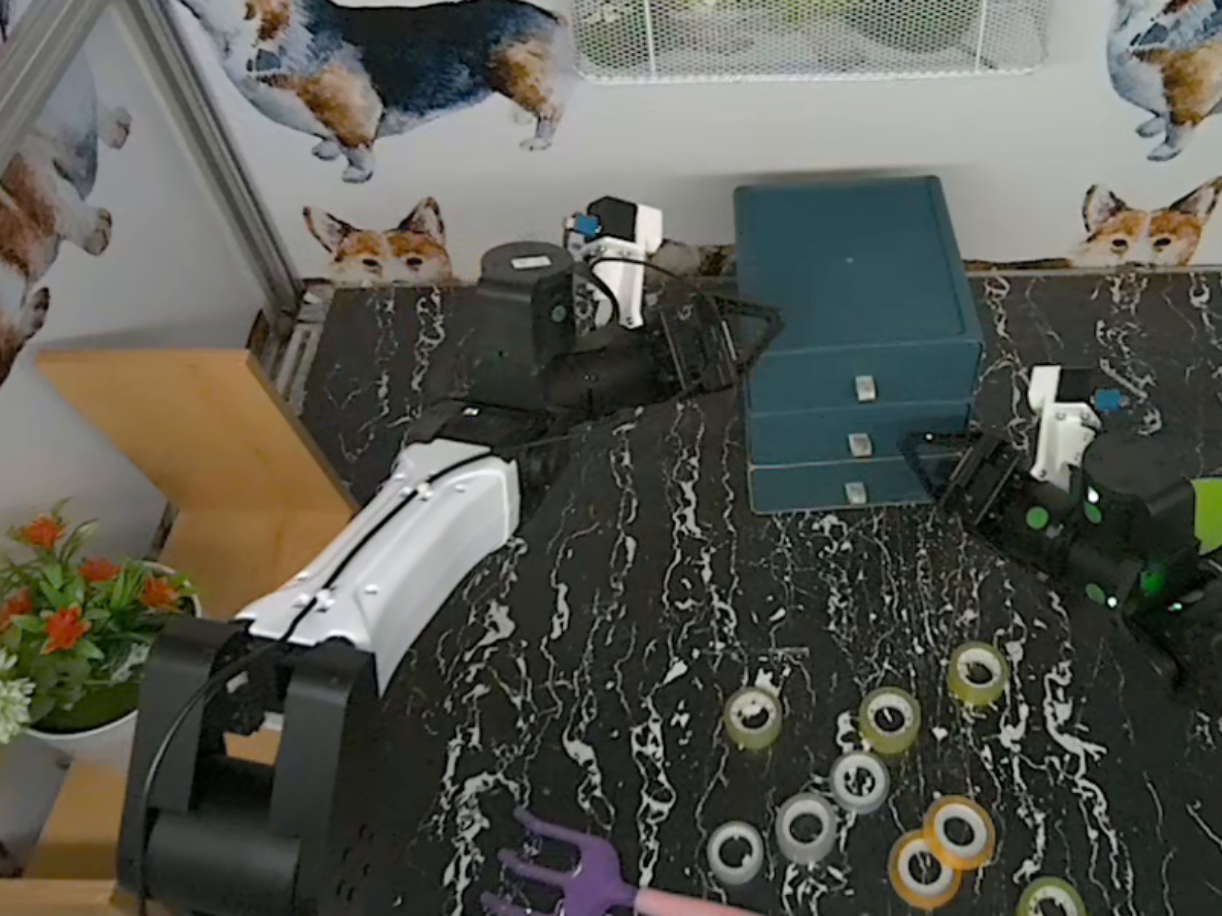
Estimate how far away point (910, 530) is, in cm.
103.9
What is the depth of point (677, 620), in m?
0.980
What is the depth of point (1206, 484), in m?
1.067
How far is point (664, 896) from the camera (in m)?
0.818
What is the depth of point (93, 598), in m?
0.743
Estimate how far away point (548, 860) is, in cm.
85.3
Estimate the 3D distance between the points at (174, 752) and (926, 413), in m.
0.625
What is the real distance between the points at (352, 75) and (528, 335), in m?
0.539
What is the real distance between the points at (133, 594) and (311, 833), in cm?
37.8
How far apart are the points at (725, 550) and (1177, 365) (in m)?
0.507
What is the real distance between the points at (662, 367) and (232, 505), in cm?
45.1
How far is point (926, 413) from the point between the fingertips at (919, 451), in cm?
8.5
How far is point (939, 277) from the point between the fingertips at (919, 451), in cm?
15.5
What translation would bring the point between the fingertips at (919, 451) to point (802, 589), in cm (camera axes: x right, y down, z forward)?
-8.8, 13.0, 12.4
